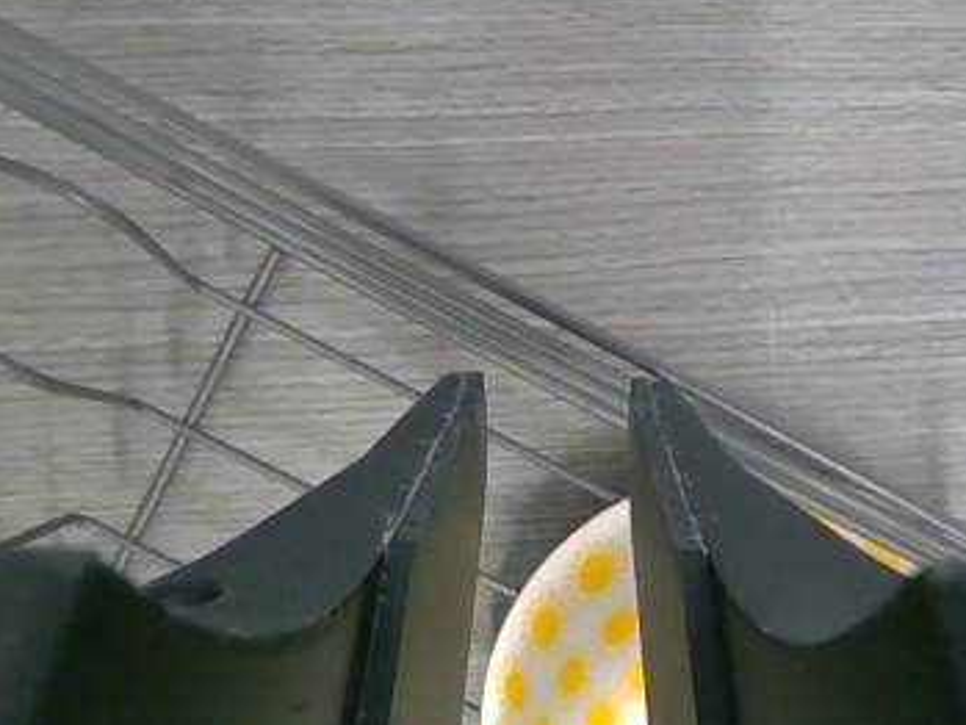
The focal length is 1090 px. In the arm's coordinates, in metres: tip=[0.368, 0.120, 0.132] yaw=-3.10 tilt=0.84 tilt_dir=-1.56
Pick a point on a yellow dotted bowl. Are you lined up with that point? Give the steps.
Yellow dotted bowl: at (563, 718)
Spot straight below the gripper: (546, 328)
Error right in the image ~ 0.004 m
Error up in the image ~ -0.071 m
Image right, in the arm's axes = (cos(yaw), sin(yaw)) = (cos(-3.10), sin(-3.10)) = (-0.999, -0.042)
Image up, in the arm's axes = (-sin(yaw), cos(yaw)) = (0.042, -0.999)
Move = error right * image right + error up * image up = 0.004 * (-0.999, -0.042) + (-0.071) * (0.042, -0.999) = (-0.007, 0.071) m
Target = tip + move = (0.368, 0.120) + (-0.007, 0.071) = (0.361, 0.191) m
Length of the move = sqrt((-0.007)**2 + 0.071**2) = 0.071 m
Lined up (within 0.02 m)? 0.071 >= 0.02, so no
